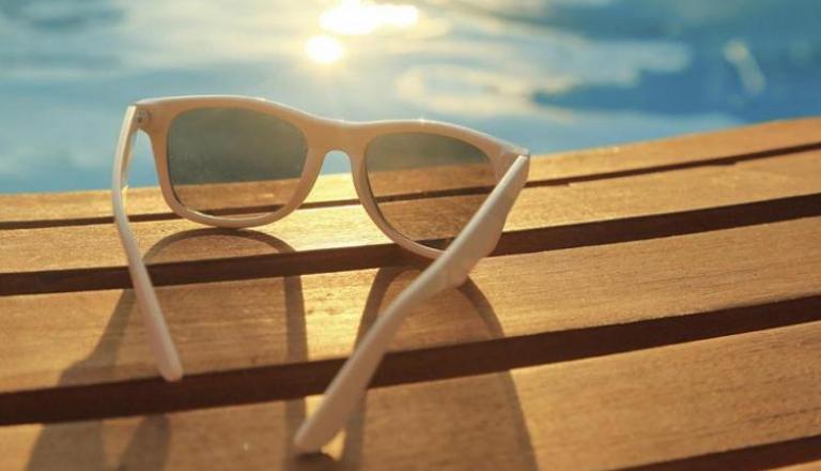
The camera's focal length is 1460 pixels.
How far does the white sunglasses at pixel 279,180 lie from the point of view of this shot? (in mm) Tell me briefly.
570 millimeters, roughly.
How wide is the sunglasses lens at pixel 234,161 from the gripper's point of view? (in mm) Answer in a sentence.
My estimate is 54 millimeters.
Could you estimate how far the sunglasses temple arm at pixel 409,299 is from the camera? (in mm) Answer in a sentence.
The depth is 432 millimeters.
What is the direct line distance between the sunglasses temple arm at pixel 409,299 and the sunglasses lens at pixel 234,161? (in mm) Answer in a sentence.
I'd say 173 millimeters.
